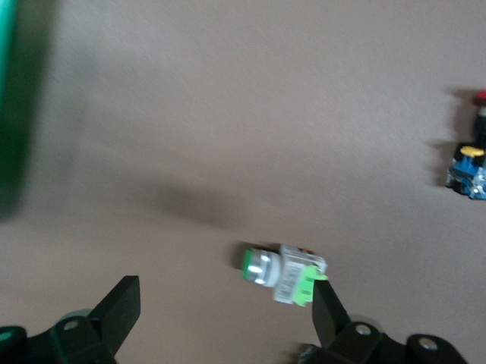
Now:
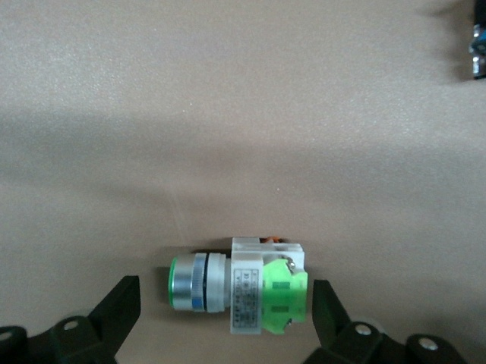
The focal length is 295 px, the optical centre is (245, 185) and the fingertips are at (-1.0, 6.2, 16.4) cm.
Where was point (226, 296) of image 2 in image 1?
[277, 279]
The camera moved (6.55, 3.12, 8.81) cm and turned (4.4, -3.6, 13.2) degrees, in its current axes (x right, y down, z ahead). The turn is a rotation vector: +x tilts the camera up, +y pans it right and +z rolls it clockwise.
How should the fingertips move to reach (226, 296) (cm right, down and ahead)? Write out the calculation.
In image 1: (277, 279)
Lens distortion: small
Corrected for the turn = (277, 279) rotated by (-4.4, 3.6, -13.2) degrees = (321, 293)
Shift in x = 321 − 226 = 95 px
Pixels from centre = 321 − 245 = 76 px
Depth = (focal length × move right − pixels from centre × move ahead) / shift = (295 × 6.55 − 76 × 8.81) / 95 = (1932.25 − 669.56) / 95 = 1262.69 / 95 = 13.3 cm
Right of the camera = (x − centre x) × depth / focal length = (226 − 245) × 13.3 / 295 = -0.9 cm
Down from the camera = (y − centre y) × depth / focal length = (296 − 185) × 13.3 / 295 = 5.0 cm
Offset = (right, down, depth) − fingertips = (-0.9, 5.0, 13.3) − (-1.0, 6.2, 16.4) = (0.1, -1.2, -3.1) cm
Between the fingers? maybe
